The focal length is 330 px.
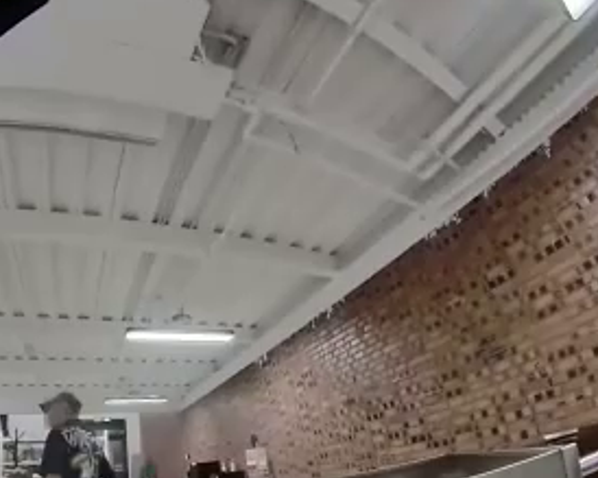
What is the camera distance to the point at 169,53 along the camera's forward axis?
4.070 ft

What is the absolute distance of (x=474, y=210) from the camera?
2.361 metres

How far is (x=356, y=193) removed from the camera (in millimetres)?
2761

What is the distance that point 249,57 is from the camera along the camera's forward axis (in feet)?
5.608

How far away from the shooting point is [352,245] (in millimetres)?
3305

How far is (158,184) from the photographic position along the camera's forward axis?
2139 millimetres

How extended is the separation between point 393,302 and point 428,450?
118.2cm

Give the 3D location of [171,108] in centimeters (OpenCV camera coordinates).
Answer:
(-53.3, -60.6, 141.5)

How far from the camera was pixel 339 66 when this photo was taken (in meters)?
1.877

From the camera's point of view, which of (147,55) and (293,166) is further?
(293,166)

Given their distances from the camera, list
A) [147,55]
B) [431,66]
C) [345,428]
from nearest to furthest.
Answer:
1. [147,55]
2. [431,66]
3. [345,428]

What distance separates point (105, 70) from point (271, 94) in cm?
83.4

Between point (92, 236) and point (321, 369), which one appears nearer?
point (92, 236)

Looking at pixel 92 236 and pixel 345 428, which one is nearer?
pixel 92 236

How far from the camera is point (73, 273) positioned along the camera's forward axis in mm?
2514

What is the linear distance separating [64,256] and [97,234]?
64.7cm

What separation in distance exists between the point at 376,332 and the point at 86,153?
100.56 inches

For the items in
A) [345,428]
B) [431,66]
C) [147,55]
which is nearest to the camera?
[147,55]

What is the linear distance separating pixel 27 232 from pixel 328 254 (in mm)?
2633

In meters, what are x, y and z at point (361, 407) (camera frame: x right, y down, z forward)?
(0.611, 1.443, 2.720)

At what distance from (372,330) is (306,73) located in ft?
6.655

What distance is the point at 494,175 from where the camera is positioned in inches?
88.31

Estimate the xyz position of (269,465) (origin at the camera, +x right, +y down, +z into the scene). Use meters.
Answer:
(-0.253, 2.834, 3.532)
